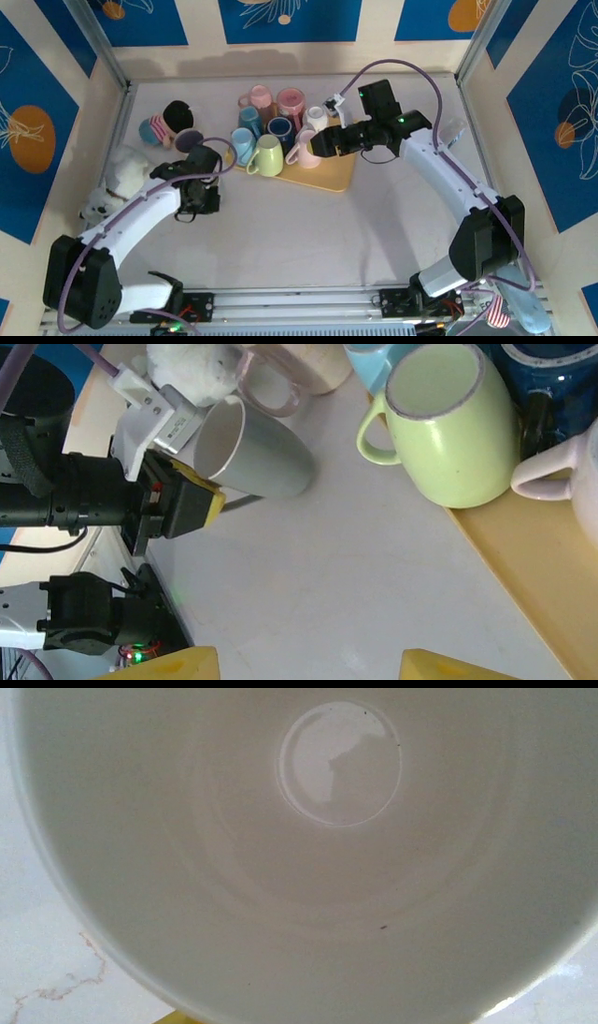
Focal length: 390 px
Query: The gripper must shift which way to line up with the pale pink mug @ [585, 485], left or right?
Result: right
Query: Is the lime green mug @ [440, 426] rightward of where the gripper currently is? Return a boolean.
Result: true
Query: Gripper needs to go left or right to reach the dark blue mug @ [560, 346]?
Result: right
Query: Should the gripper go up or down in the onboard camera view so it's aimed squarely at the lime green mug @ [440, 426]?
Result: up
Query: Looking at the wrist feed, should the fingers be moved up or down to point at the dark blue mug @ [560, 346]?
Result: up
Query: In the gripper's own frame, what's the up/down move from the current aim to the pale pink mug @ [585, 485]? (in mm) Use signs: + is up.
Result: 7
